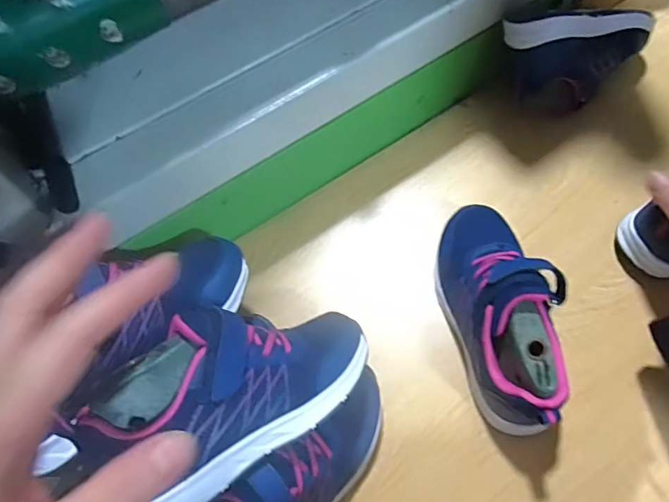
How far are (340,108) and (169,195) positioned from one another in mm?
163

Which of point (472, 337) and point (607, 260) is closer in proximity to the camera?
point (472, 337)

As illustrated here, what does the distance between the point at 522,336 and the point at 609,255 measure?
17.4cm

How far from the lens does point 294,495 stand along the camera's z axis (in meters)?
0.316

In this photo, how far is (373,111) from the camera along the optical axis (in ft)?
1.519

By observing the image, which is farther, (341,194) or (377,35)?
(341,194)

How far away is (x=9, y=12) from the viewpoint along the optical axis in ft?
0.969

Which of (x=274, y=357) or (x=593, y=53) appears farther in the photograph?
(x=593, y=53)

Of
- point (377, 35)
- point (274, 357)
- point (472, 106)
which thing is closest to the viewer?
point (274, 357)

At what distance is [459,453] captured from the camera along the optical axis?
37.7cm

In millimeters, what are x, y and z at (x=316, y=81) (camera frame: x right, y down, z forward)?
(-13, -138, 401)

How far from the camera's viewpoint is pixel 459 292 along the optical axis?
39.6 centimetres

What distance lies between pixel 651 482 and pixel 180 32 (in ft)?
1.757

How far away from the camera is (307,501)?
1.094ft

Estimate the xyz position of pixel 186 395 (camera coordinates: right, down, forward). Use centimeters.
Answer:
(-8.4, 8.4, 28.7)

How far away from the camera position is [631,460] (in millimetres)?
356

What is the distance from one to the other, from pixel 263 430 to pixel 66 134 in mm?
269

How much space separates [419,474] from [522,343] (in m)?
0.140

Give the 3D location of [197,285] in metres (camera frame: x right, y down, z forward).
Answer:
(-0.096, 0.025, 0.355)

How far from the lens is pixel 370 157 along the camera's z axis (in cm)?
50.9

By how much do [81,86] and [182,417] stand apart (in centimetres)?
28.6

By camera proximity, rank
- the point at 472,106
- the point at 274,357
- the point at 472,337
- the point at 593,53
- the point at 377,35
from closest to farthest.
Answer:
the point at 274,357
the point at 472,337
the point at 377,35
the point at 593,53
the point at 472,106

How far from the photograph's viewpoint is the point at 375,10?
427mm
